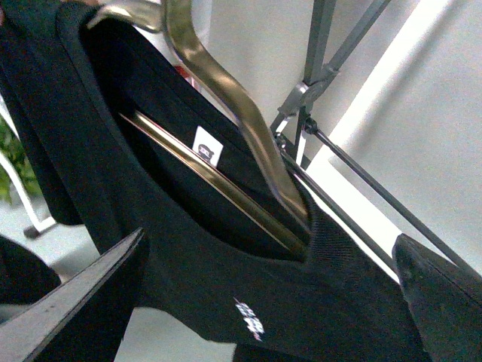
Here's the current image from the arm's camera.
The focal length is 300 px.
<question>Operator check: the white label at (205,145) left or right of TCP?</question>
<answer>left</answer>
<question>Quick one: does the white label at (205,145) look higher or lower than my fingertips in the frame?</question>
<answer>higher</answer>
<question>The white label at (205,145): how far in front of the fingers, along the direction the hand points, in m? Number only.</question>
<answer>0.076</answer>
